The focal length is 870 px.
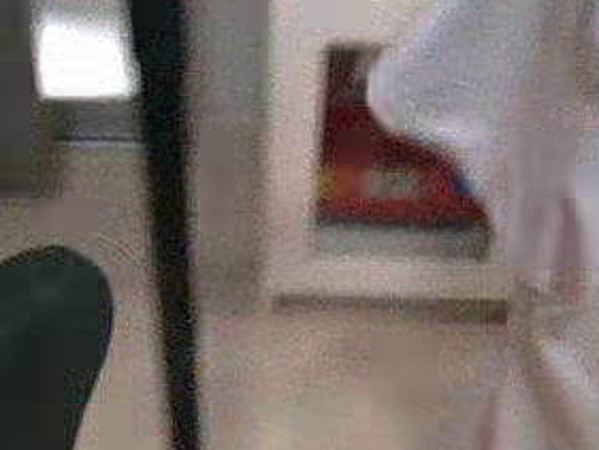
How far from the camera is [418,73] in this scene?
459 millimetres

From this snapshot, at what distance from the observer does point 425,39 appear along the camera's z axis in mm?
447

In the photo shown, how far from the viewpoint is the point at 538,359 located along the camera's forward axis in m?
0.50

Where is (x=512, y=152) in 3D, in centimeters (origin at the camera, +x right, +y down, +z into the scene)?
(11.5, -3.9, 46.4)

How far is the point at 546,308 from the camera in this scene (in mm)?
477

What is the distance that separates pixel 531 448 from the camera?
0.54 metres

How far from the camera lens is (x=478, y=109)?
463 mm

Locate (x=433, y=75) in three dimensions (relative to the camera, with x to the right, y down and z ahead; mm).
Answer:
(71, -79, 459)

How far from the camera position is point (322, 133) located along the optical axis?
3.347ft

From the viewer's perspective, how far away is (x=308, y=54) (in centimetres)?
93.0

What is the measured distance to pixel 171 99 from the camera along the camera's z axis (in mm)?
356
